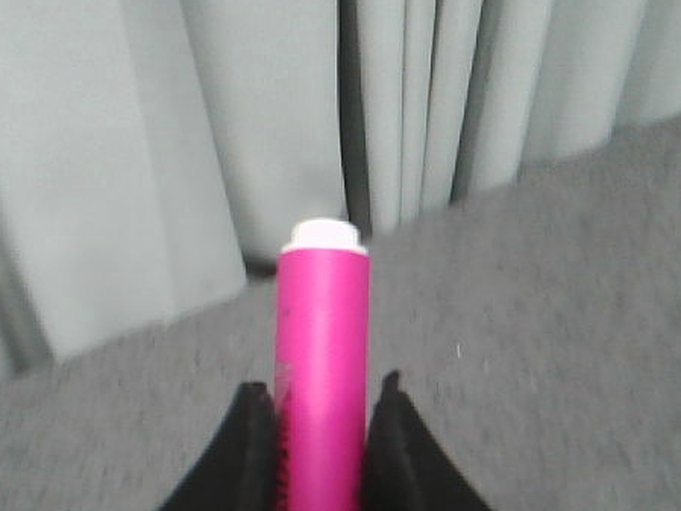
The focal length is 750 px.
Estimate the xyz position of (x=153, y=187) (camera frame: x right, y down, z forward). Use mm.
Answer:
(-99, -36, 393)

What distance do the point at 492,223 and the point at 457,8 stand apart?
155 mm

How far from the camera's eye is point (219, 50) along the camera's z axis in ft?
1.397

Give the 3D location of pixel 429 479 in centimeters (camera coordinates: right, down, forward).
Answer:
(1.0, 2.5, 8.6)

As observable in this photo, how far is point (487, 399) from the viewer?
42.0cm

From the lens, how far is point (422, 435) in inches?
3.82

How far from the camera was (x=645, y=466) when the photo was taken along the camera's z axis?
0.390 m

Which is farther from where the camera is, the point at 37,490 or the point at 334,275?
the point at 37,490

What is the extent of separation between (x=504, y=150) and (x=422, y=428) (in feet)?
1.708

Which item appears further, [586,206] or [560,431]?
[586,206]

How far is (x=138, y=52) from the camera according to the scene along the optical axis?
346 mm

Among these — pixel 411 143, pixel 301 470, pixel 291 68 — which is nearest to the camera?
pixel 301 470

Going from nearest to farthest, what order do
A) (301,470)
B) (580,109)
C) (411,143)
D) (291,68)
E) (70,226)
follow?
(301,470) → (70,226) → (291,68) → (411,143) → (580,109)

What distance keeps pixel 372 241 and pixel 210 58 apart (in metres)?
0.176

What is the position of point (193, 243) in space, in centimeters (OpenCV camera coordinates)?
(-8.6, -0.7, 43.6)

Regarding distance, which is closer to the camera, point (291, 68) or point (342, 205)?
point (291, 68)

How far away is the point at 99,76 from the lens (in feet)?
1.122

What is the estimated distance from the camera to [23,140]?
1.152ft

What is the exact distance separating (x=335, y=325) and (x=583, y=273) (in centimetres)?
43.9

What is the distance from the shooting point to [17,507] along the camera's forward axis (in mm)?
354

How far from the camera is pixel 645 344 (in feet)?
1.505

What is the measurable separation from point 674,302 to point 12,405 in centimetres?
40.2

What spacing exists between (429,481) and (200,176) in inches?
13.91
